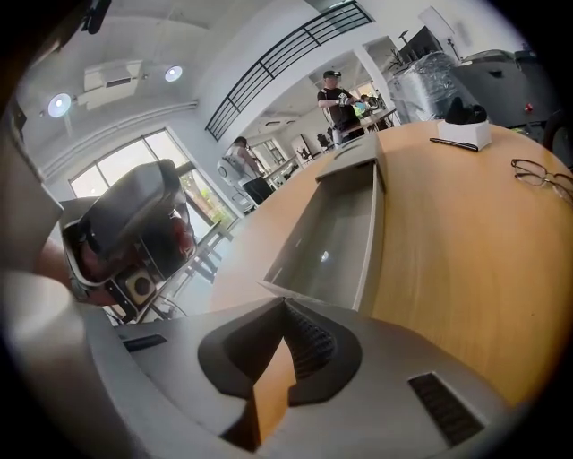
[request] Compared with pixel (226,119), is pixel (329,120) closer to the camera? Return a boolean.
[reply] true
[request] Who is nearer to the camera, pixel (264,222) or pixel (167,223)? Reply in plain English.
[reply] Pixel (167,223) sits closer.
[request] Work out how far pixel (260,191) is from the camera's viewpoint. Reply in plain English.
[reply] Its depth is about 242 cm.
